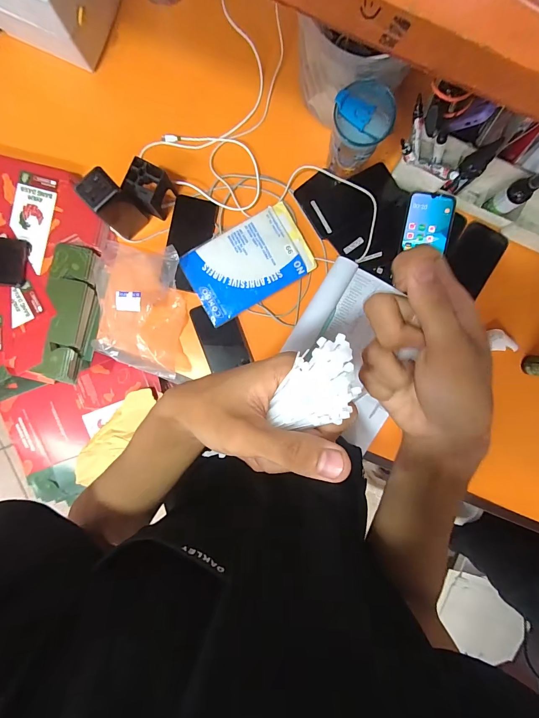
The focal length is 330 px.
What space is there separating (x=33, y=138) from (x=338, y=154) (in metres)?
0.541

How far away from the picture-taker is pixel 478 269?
643 mm

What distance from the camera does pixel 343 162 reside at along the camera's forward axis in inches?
21.00

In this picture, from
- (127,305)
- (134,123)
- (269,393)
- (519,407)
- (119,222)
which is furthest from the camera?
(519,407)

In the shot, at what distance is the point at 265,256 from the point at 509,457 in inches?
27.72

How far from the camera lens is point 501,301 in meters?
0.649

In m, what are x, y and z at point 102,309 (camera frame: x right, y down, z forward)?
(-0.306, -0.091, 0.601)

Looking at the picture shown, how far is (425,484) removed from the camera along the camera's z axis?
0.854ft

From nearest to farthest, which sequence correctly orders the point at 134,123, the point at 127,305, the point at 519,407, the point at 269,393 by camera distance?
the point at 269,393 → the point at 127,305 → the point at 134,123 → the point at 519,407

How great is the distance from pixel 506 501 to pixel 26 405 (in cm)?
111.9

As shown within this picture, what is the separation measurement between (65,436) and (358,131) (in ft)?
2.695

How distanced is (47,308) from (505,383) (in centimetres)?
95.2

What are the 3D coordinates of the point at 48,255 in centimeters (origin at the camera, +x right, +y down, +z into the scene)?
(-38.3, -17.9, 56.9)

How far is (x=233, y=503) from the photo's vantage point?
12.73 inches

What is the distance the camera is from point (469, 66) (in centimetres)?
22.2

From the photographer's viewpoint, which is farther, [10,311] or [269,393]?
[10,311]

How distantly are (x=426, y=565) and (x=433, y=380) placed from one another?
21.9 cm

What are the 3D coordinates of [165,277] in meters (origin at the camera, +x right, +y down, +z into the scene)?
(-0.185, -0.145, 0.584)

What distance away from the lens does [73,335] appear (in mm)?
581

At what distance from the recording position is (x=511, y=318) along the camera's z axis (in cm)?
64.7

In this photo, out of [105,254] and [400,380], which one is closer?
[400,380]

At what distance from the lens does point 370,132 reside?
465 mm

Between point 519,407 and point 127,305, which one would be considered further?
point 519,407
